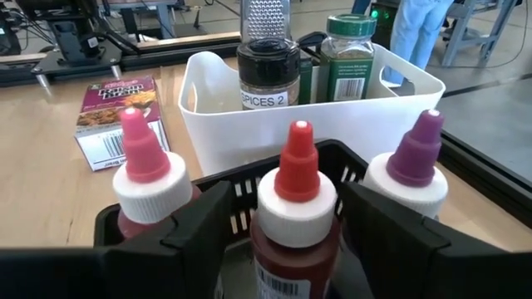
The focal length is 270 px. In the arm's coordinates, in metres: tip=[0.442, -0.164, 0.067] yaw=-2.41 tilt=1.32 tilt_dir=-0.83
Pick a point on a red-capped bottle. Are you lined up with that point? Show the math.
Red-capped bottle: at (296, 179)
Going straight down, the gripper lands at: (287, 297)
Error right in the picture ~ 0.000 m
Error up in the picture ~ -0.016 m (as if seen from straight overhead; perspective puts the point's pixel above the landing spot)
Picture right, in the arm's axes = (cos(yaw), sin(yaw)) = (cos(-2.41), sin(-2.41)) = (-0.744, -0.668)
Picture up, in the arm's axes = (-sin(yaw), cos(yaw)) = (0.668, -0.744)
Move = error right * picture right + error up * picture up = 0.000 * (-0.744, -0.668) + (-0.016) * (0.668, -0.744) = (-0.011, 0.012) m
New position = tip + move = (0.442, -0.164) + (-0.011, 0.012) = (0.431, -0.152) m
Distance to move = sqrt((-0.011)**2 + 0.012**2) = 0.016 m
Lined up (within 0.02 m)? 0.016 < 0.02, so yes
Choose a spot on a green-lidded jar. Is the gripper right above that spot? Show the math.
Green-lidded jar: at (349, 50)
Going straight down, the gripper lands at: (287, 297)
Error right in the picture ~ 0.068 m
Error up in the picture ~ 0.181 m
Picture right, in the arm's axes = (cos(yaw), sin(yaw)) = (cos(-2.41), sin(-2.41)) = (-0.744, -0.668)
Picture up, in the arm's axes = (-sin(yaw), cos(yaw)) = (0.668, -0.744)
Move = error right * picture right + error up * picture up = 0.068 * (-0.744, -0.668) + 0.181 * (0.668, -0.744) = (0.070, -0.180) m
New position = tip + move = (0.442, -0.164) + (0.070, -0.180) = (0.512, -0.344) m
Distance to move = sqrt(0.070**2 + (-0.180)**2) = 0.193 m
Lined up (within 0.02 m)? 0.193 >= 0.02, so no
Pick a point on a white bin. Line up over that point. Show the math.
White bin: at (399, 99)
Going straight down, the gripper lands at: (287, 297)
Error right in the picture ~ 0.081 m
Error up in the picture ~ 0.091 m
Picture right, in the arm's axes = (cos(yaw), sin(yaw)) = (cos(-2.41), sin(-2.41)) = (-0.744, -0.668)
Picture up, in the arm's axes = (-sin(yaw), cos(yaw)) = (0.668, -0.744)
Move = error right * picture right + error up * picture up = 0.081 * (-0.744, -0.668) + 0.091 * (0.668, -0.744) = (0.001, -0.122) m
New position = tip + move = (0.442, -0.164) + (0.001, -0.122) = (0.443, -0.286) m
Distance to move = sqrt(0.001**2 + (-0.122)**2) = 0.122 m
Lined up already (within 0.02 m)? 0.122 >= 0.02, so no
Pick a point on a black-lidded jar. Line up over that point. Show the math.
Black-lidded jar: at (268, 71)
Going straight down, the gripper lands at: (287, 297)
Error right in the picture ~ -0.009 m
Error up in the picture ~ 0.097 m
Picture right, in the arm's axes = (cos(yaw), sin(yaw)) = (cos(-2.41), sin(-2.41)) = (-0.744, -0.668)
Picture up, in the arm's axes = (-sin(yaw), cos(yaw)) = (0.668, -0.744)
Move = error right * picture right + error up * picture up = -0.009 * (-0.744, -0.668) + 0.097 * (0.668, -0.744) = (0.071, -0.066) m
New position = tip + move = (0.442, -0.164) + (0.071, -0.066) = (0.513, -0.230) m
Distance to move = sqrt(0.071**2 + (-0.066)**2) = 0.097 m
Lined up already (within 0.02 m)? 0.097 >= 0.02, so no
